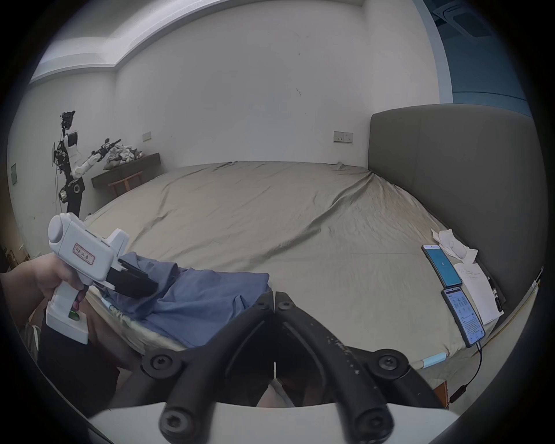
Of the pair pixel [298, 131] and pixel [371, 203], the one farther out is pixel [298, 131].
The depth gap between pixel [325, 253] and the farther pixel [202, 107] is 0.9m.
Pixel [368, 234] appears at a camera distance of 0.4m.
